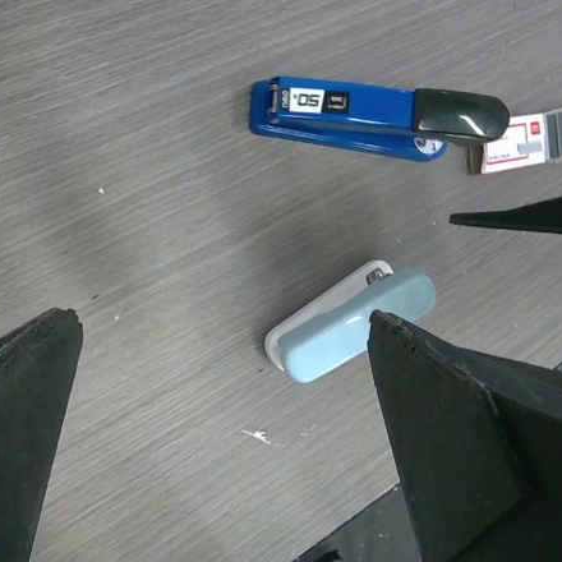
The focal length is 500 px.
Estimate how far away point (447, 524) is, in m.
0.096
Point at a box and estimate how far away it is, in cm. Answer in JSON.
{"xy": [553, 137], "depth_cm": 39.9}
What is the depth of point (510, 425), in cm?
7.5
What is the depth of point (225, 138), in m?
0.305
